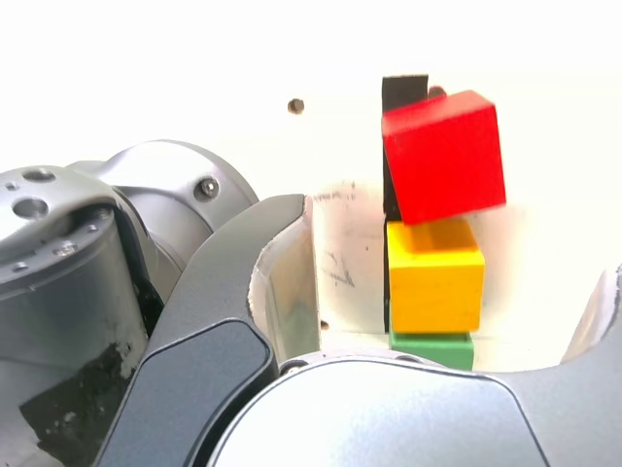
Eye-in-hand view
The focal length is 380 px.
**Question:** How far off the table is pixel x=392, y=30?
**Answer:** 0.000 meters

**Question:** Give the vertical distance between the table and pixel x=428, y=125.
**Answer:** 0.041 meters

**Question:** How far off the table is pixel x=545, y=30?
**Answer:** 0.000 meters

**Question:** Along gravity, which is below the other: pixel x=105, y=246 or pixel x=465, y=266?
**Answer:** pixel x=465, y=266

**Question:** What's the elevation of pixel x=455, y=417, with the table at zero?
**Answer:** 0.149 meters

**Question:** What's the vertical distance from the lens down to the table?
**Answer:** 0.186 meters

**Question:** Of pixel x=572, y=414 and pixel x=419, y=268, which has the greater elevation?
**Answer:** pixel x=572, y=414

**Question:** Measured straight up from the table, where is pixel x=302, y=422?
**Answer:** 0.152 meters

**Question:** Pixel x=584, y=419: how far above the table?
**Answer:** 0.147 meters

